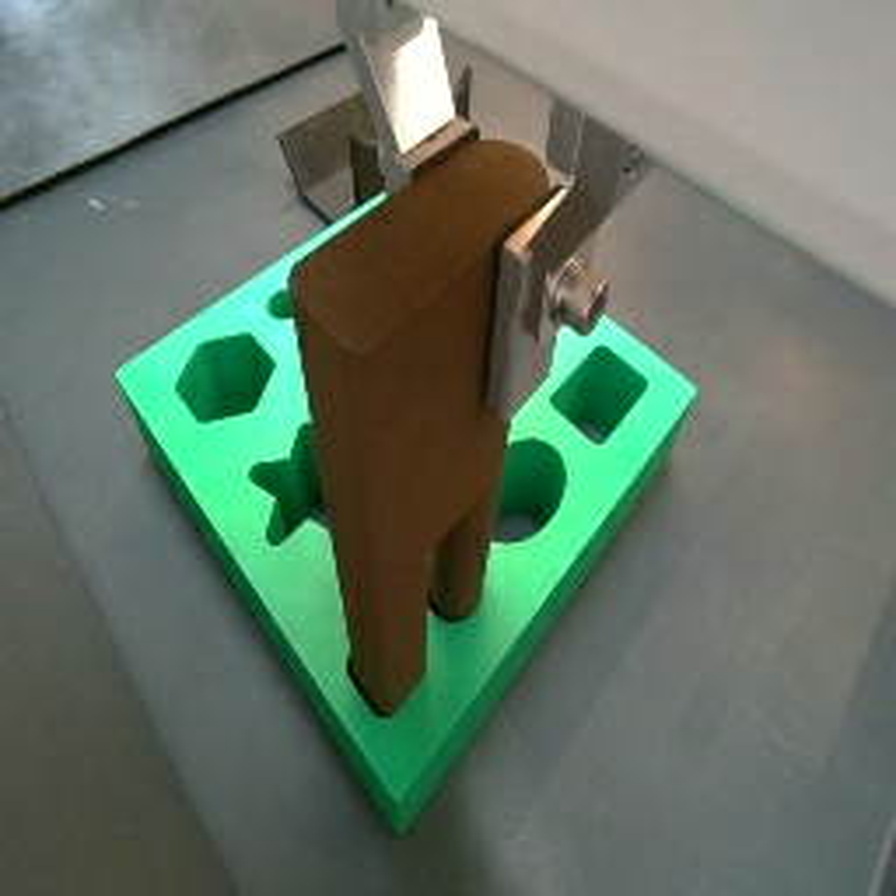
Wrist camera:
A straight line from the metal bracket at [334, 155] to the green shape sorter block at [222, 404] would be 225 mm long.
